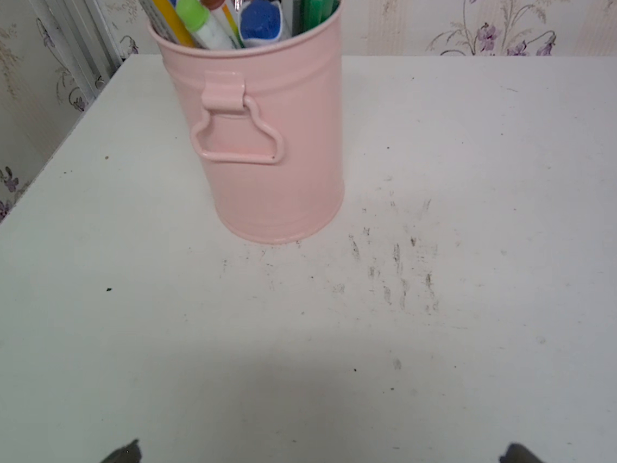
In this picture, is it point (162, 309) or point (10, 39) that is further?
point (10, 39)

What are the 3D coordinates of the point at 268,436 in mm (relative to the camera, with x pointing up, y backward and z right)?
(-91, -167, -19)

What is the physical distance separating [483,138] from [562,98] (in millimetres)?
94

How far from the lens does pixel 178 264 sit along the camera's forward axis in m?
0.236

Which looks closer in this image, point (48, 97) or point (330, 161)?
point (330, 161)

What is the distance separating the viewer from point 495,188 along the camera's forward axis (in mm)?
256

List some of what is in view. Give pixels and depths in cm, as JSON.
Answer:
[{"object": "pink pen cup", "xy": [273, 134], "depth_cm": 17.6}]

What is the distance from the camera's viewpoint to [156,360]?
19.7 centimetres

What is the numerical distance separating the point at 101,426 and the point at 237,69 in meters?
0.170

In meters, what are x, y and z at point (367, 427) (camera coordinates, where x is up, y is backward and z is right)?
(-0.087, -0.166, 0.028)

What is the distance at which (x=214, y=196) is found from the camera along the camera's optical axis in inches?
9.37

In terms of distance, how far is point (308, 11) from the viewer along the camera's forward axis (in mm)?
159

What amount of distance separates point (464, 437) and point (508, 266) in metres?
0.101

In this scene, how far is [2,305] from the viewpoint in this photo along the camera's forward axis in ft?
0.748

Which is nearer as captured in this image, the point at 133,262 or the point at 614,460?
the point at 614,460

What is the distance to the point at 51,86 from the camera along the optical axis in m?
0.403

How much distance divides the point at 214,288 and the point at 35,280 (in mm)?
120

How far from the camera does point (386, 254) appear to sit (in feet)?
0.750
